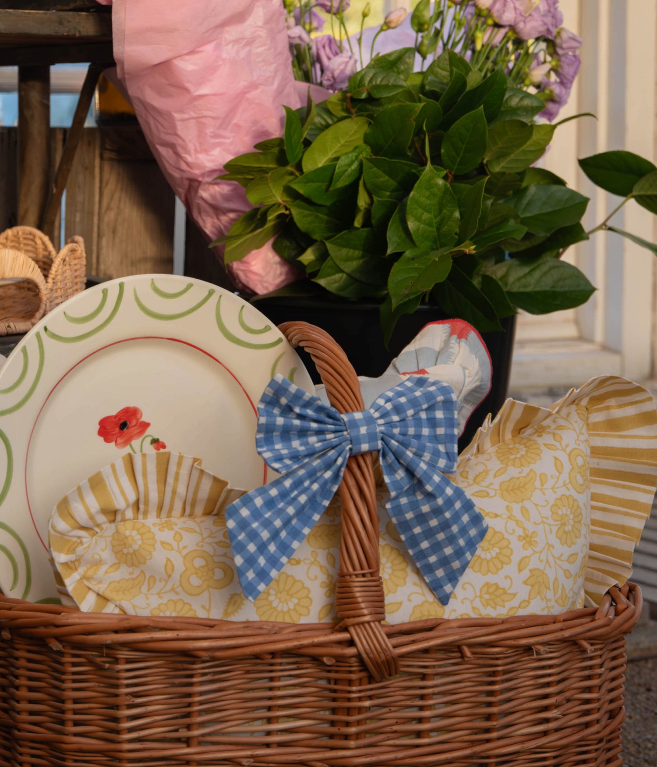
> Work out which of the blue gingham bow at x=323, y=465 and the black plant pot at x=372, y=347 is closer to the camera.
I'd say the blue gingham bow.
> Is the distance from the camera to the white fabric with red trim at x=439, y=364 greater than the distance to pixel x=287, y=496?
yes
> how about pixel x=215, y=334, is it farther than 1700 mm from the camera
no
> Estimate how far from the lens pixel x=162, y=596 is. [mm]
746 mm from the camera.
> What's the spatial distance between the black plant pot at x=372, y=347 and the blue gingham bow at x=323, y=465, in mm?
The distance is about 377 mm.
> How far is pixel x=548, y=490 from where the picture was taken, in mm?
Looks like 811 mm.
